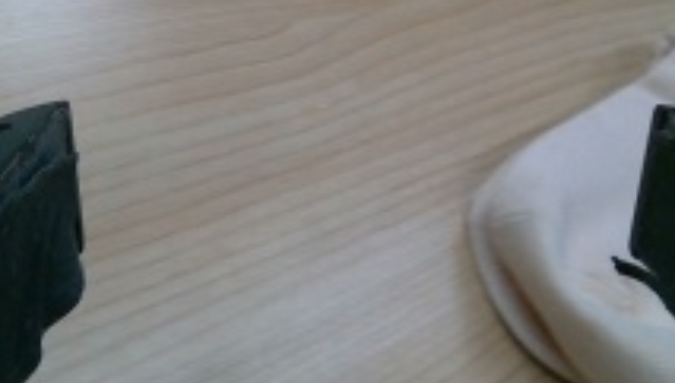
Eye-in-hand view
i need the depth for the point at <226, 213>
~6.4 inches
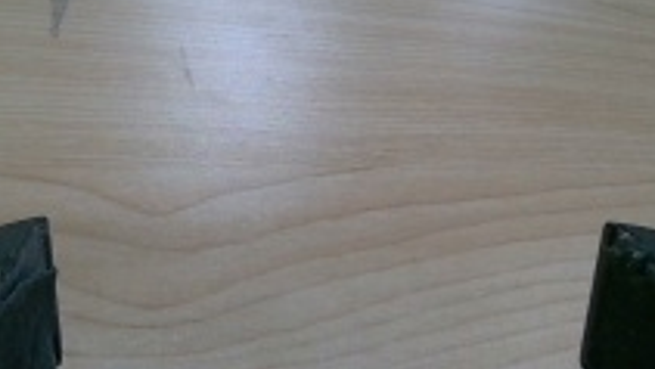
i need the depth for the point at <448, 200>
~6.9 inches
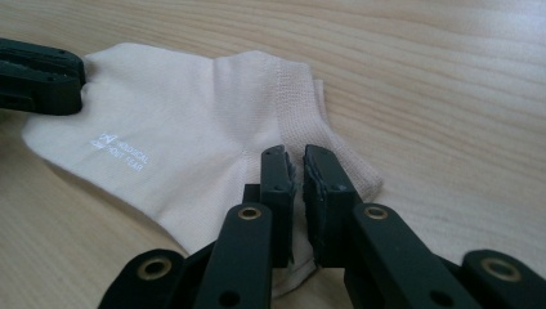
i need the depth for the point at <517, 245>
~3.5 inches
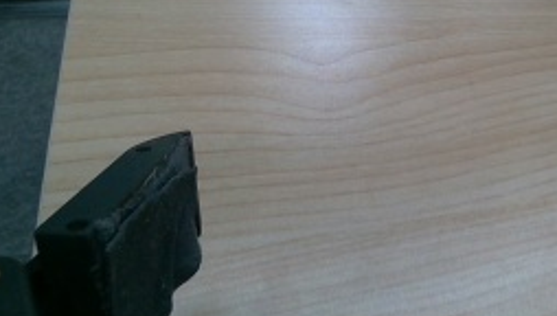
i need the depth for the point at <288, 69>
~7.0 inches
